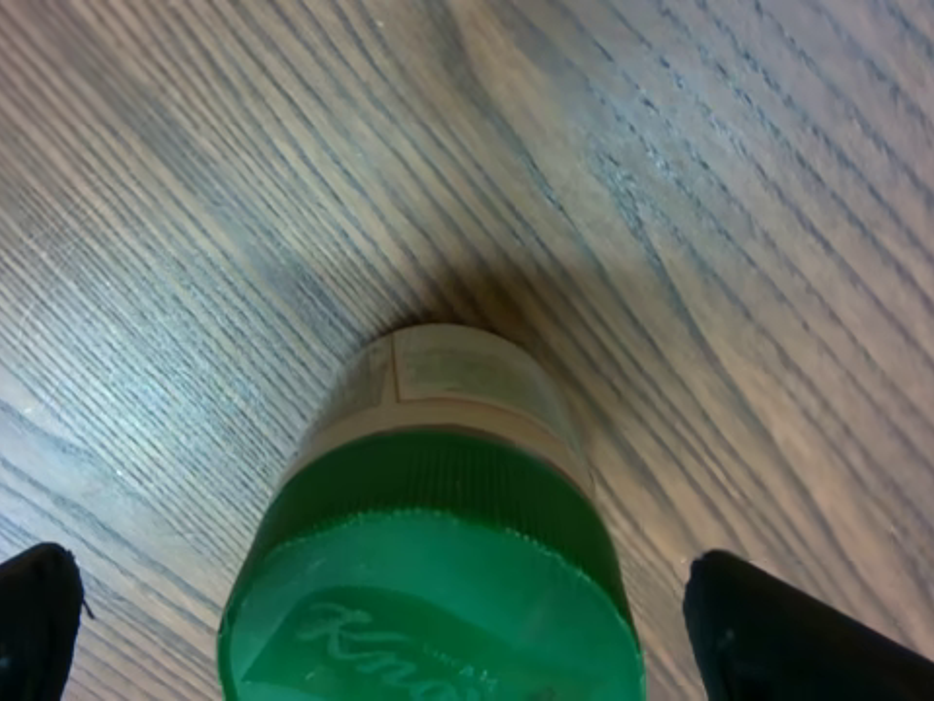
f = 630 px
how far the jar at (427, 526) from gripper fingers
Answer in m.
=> 0.017 metres
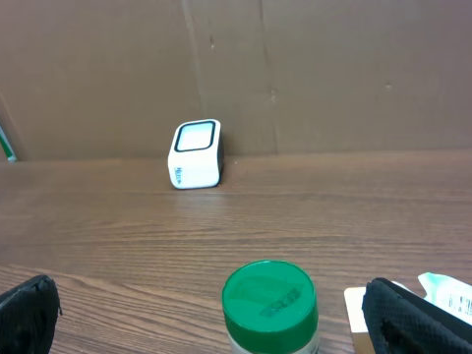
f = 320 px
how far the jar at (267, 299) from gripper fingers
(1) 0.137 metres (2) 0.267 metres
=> (1)
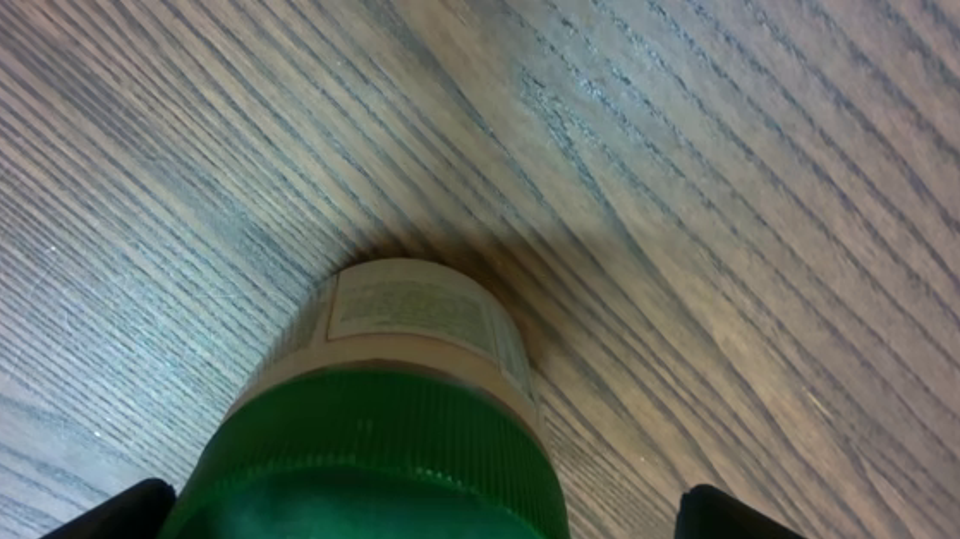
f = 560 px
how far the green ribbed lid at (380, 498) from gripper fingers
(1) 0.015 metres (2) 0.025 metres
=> (2)
